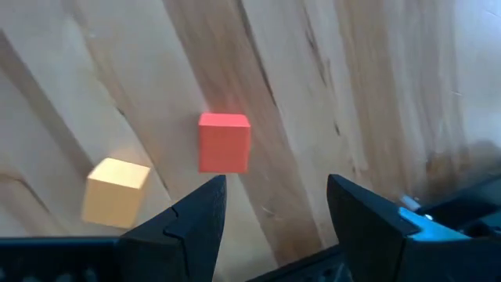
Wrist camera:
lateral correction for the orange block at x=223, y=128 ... Left: 1 in.
